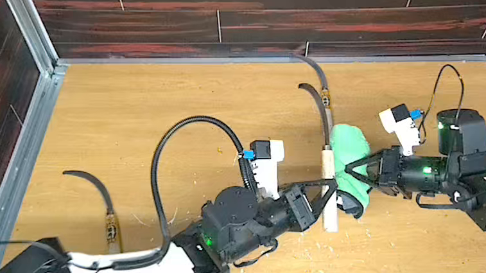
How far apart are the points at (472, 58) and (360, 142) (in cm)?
62.8
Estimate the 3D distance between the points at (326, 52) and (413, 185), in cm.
59.8
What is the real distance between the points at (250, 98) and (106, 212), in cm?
42.3
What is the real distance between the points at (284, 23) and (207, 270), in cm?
69.6
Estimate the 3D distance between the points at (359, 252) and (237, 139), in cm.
36.3
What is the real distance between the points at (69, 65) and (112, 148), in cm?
31.5
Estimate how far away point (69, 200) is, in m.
0.98
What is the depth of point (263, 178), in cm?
70.9
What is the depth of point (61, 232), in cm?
90.9
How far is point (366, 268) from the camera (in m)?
0.89
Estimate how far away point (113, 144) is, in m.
1.06
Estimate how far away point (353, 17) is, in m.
1.14
